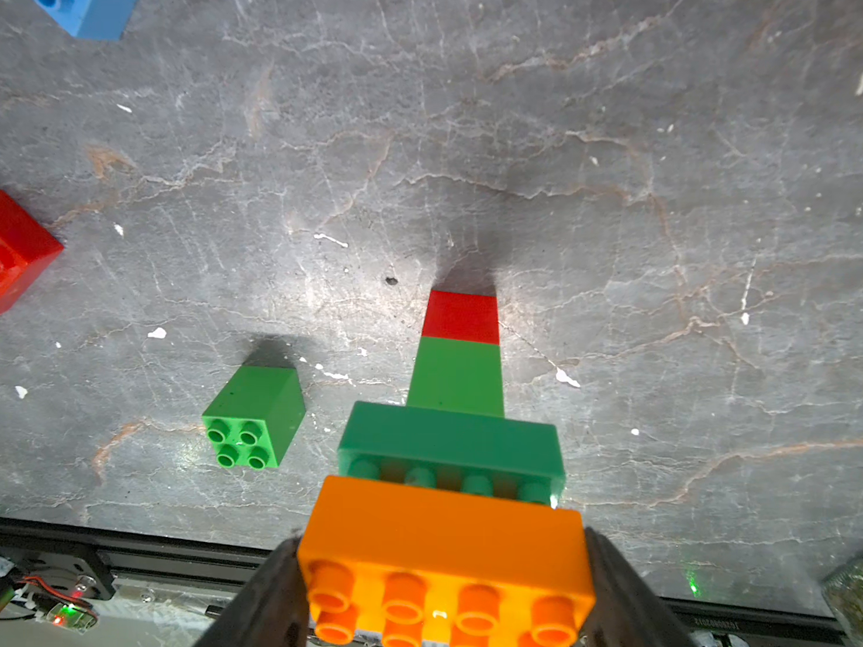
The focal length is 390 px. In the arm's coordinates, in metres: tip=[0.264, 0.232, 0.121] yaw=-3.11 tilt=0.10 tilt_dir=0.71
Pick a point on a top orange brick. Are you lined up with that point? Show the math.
Top orange brick: pixel (445, 529)
Where the gripper would land: (447, 558)
Offset right in the image ≈ -0.001 m
Offset up in the image ≈ 0.011 m
Image right, in the arm's axes = (cos(yaw), sin(yaw)) = (cos(-3.11), sin(-3.11)) = (-1.000, -0.032)
Image up, in the arm's axes = (-sin(yaw), cos(yaw)) = (0.032, -1.000)
Move = offset right × image right + offset up × image up = -0.001 × (-1.000, -0.032) + 0.011 × (0.032, -1.000) = (0.001, -0.011) m
Goal = tip + move = (0.264, 0.232) + (0.001, -0.011) = (0.265, 0.221) m
Distance to move = √(0.001² + (-0.011)²) = 0.011 m
Lined up (within 0.02 m)? 0.011 < 0.02, so yes
